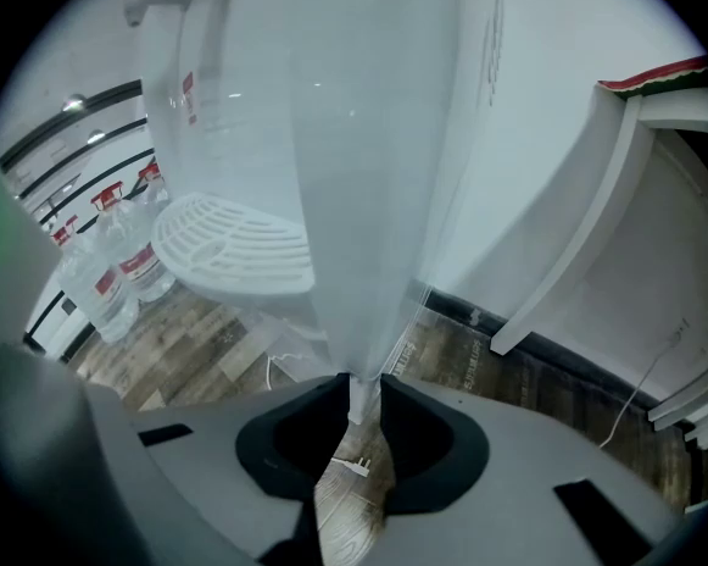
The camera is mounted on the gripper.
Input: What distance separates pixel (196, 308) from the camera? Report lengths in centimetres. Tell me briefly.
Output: From the viewpoint of this photo, pixel (196, 308) is 60.5 cm away.
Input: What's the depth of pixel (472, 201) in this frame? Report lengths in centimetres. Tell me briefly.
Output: The camera sees pixel (472, 201) at a depth of 35.6 cm.
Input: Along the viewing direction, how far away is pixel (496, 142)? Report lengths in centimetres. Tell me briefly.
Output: The distance from the camera to pixel (496, 142) is 25.3 cm.
